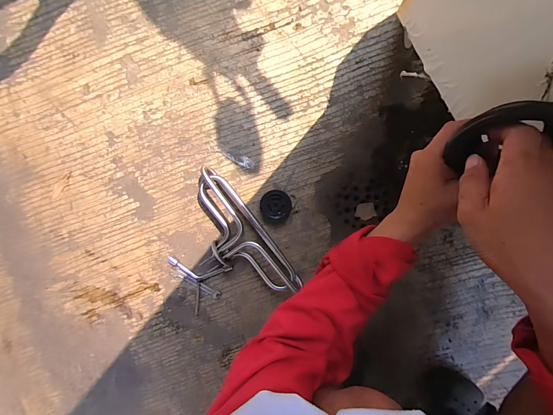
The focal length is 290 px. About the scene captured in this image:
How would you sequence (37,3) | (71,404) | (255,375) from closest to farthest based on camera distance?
(255,375) < (37,3) < (71,404)

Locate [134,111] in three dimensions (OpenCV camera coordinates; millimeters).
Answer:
(-292, -197, 598)

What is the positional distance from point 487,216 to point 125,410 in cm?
82.8

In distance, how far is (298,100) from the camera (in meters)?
0.603

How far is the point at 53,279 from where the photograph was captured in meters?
0.644

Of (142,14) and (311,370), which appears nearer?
(311,370)

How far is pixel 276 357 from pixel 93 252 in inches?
19.91

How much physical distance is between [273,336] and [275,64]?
0.511 meters

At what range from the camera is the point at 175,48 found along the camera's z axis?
591mm

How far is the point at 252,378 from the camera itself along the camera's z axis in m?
0.314

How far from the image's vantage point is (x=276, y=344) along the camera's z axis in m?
0.346

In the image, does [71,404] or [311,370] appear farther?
[71,404]

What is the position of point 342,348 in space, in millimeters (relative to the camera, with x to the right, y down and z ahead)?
(83, 176, 364)

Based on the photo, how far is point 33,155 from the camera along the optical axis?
0.615 metres

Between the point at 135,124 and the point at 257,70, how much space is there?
0.903 ft

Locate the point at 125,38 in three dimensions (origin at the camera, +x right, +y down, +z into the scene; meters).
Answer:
(-0.302, -0.339, 0.583)

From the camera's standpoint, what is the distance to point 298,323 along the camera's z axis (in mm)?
357

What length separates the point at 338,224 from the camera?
634 millimetres

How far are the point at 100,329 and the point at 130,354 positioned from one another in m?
0.088

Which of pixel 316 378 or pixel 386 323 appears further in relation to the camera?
pixel 386 323

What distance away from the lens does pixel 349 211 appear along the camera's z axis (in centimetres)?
63.6

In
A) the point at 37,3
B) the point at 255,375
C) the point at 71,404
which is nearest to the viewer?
the point at 255,375

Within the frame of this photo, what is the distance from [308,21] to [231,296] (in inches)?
23.30
